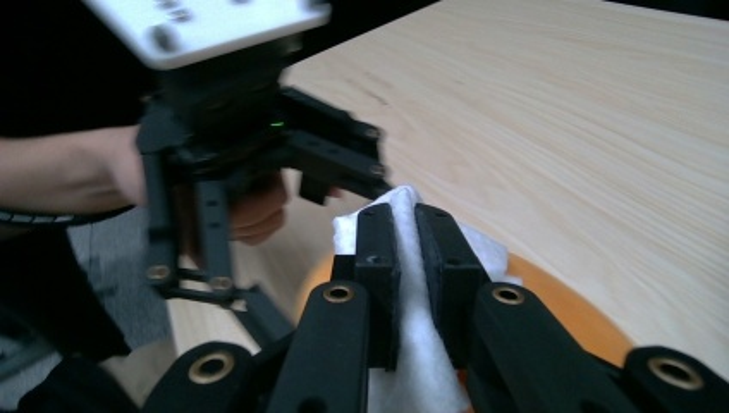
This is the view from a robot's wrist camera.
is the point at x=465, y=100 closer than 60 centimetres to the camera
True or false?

True.

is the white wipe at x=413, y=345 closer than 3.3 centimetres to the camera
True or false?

False.

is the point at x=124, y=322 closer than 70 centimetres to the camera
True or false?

False.

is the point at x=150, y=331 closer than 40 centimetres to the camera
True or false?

False.

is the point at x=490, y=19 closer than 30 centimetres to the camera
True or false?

False.

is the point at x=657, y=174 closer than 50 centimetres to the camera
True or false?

True.

